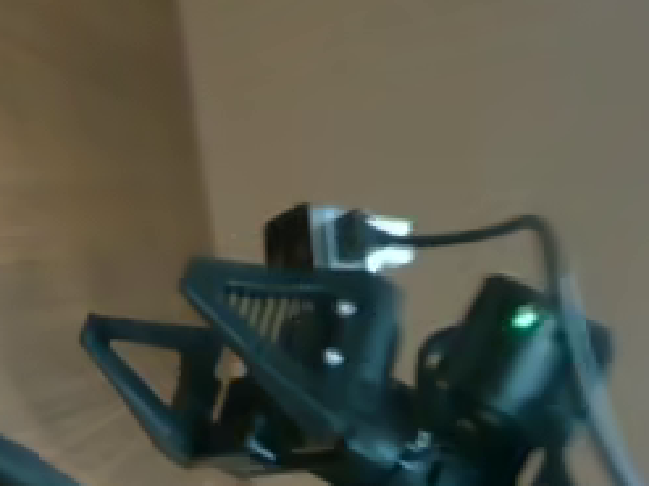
further back: point (395, 103) or point (22, 416)	point (395, 103)
lens-to-point (631, 51) distance (cm)	83.3
point (455, 342) depth (cm)	41.8
point (395, 103) → point (631, 51) length (cm)	21.9
camera-nearest of point (124, 395) and point (366, 187)	point (124, 395)
point (566, 66) camera distance (cm)	84.1
3D dist point (455, 342) to point (366, 187) (cm)	46.4
